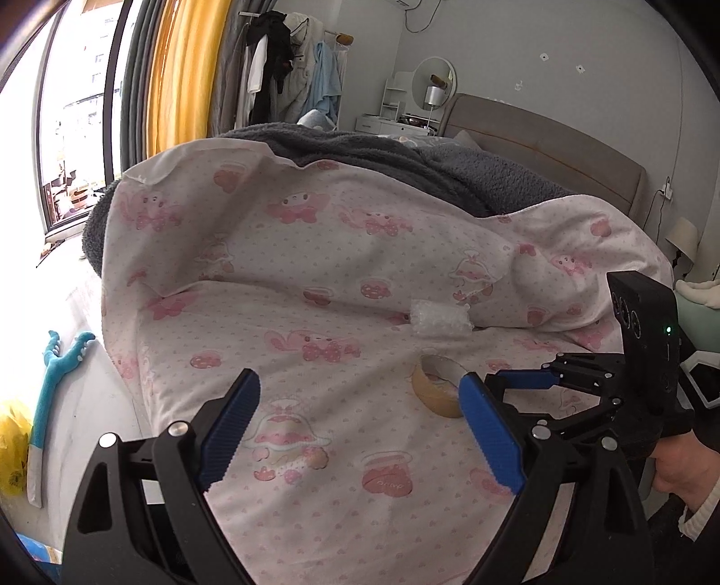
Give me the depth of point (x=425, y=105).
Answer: Approx. 1.900 metres.
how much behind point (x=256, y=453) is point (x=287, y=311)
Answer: Approx. 0.119 metres.
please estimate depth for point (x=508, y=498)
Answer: Approx. 0.126 metres.
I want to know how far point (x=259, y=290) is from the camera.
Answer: Approx. 0.273 metres.
